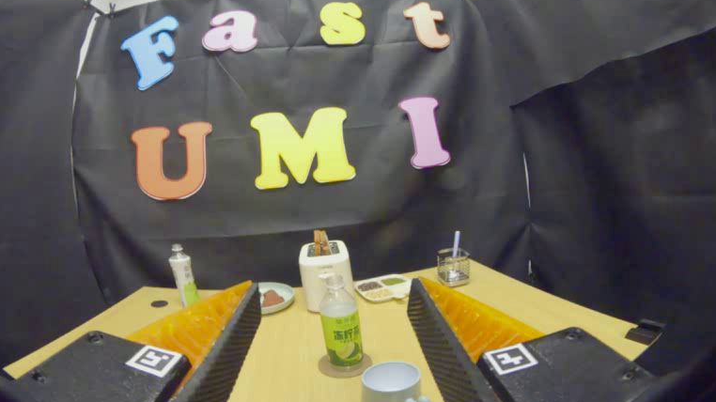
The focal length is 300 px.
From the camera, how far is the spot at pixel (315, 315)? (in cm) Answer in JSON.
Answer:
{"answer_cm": 68.9}
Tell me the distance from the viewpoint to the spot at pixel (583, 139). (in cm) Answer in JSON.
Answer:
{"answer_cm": 80.3}
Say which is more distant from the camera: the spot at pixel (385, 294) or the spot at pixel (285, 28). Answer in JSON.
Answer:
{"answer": "spot at pixel (285, 28)"}
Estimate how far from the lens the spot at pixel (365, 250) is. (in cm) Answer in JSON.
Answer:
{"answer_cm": 102.8}
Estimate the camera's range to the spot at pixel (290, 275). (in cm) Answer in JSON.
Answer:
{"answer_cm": 97.8}
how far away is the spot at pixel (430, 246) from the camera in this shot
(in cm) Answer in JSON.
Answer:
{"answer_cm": 107.2}
